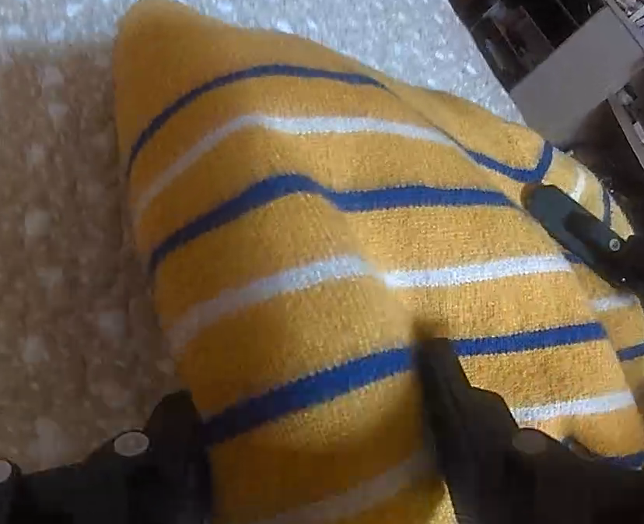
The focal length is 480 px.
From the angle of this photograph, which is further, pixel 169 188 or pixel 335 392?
pixel 169 188

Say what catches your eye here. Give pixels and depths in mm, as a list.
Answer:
- small yellow knit garment [337,265]: 111 mm

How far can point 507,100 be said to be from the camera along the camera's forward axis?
1.690 feet

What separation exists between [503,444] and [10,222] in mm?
204

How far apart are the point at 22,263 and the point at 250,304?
13.2 cm

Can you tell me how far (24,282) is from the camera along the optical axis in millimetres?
173

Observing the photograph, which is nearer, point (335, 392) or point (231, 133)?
point (335, 392)

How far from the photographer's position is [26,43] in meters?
0.22

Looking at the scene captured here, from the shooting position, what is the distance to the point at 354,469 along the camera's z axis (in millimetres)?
95

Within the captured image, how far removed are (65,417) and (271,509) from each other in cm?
11.3

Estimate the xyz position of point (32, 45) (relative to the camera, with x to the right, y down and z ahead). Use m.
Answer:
(-0.170, -0.122, 0.221)

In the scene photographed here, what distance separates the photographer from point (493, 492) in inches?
3.02

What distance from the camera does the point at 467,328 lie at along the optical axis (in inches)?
5.22

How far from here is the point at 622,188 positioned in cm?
146.2

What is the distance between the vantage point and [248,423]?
0.10 meters

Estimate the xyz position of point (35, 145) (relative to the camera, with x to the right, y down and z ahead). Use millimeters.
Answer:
(-142, -55, 200)

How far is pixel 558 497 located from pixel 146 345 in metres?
0.17

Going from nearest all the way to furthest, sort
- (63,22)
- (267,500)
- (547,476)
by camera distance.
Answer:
(547,476)
(267,500)
(63,22)
